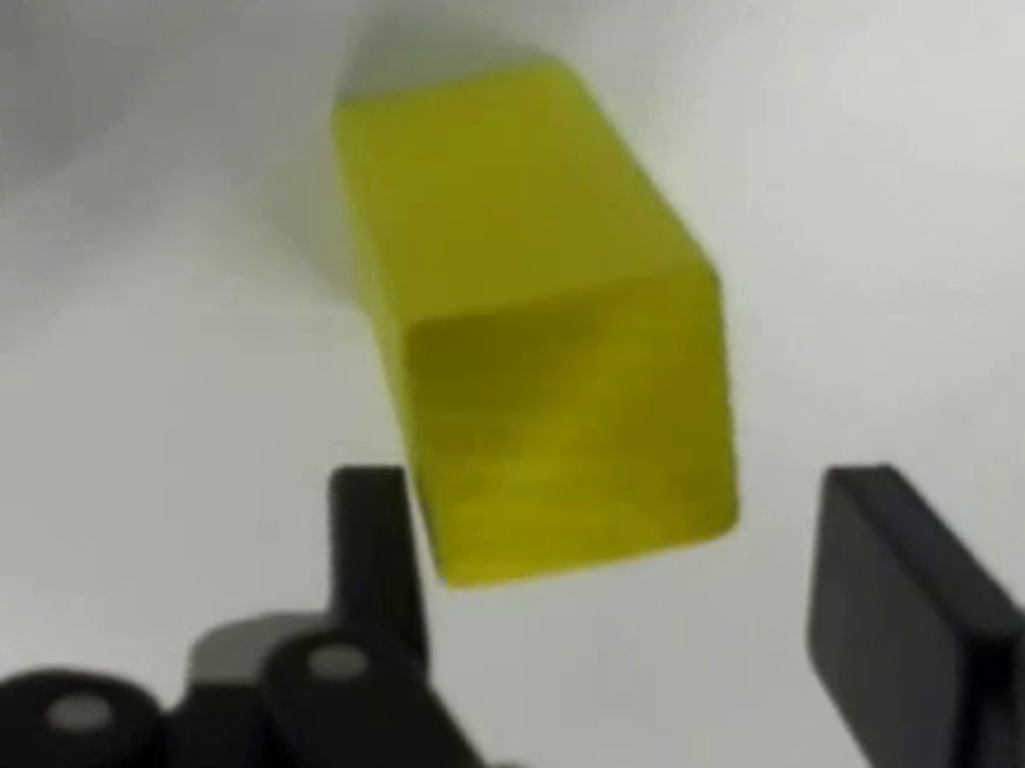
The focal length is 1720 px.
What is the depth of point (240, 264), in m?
0.202
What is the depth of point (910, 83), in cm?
19.8
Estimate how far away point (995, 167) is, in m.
0.204
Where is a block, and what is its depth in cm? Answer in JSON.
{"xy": [541, 294], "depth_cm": 14.4}
